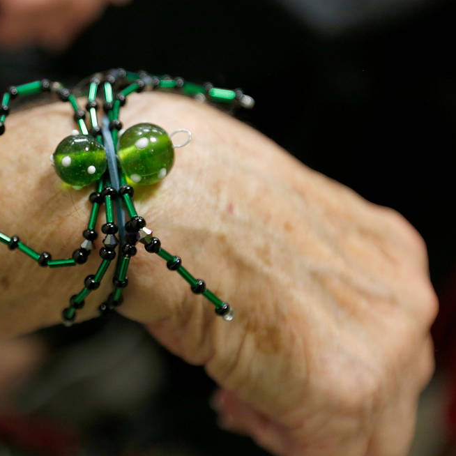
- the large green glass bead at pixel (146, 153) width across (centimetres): 1.5
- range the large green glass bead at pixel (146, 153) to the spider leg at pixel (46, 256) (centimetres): 3.5
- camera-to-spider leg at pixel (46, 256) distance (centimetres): 20.3
